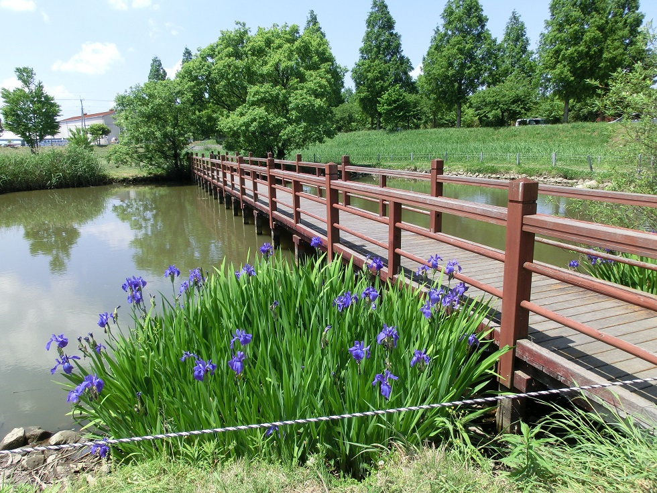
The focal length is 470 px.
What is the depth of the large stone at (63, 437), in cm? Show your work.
Edges: (48, 440), (81, 436)
True span ≈ 25.6 cm
Span in the image = sqrt((81 - 48)^2 + (440 - 436)^2) = 33 px
Distance from the camera = focal length * true span / span in the image = 470 * 25.6 / 33 = 364.6 cm
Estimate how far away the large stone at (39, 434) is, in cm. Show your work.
Edges: (25, 435), (51, 432)
True span ≈ 22.0 cm
Span in the image = sqrt((51 - 25)^2 + (435 - 432)^2) = 26 px
Distance from the camera = focal length * true span / span in the image = 470 * 22.0 / 26 = 397.7 cm
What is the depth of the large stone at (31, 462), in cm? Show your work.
Edges: (22, 467), (44, 456)
True span ≈ 17.4 cm
Span in the image = sqrt((44 - 22)^2 + (467 - 456)^2) = 25 px
Distance from the camera = focal length * true span / span in the image = 470 * 17.4 / 25 = 327.1 cm
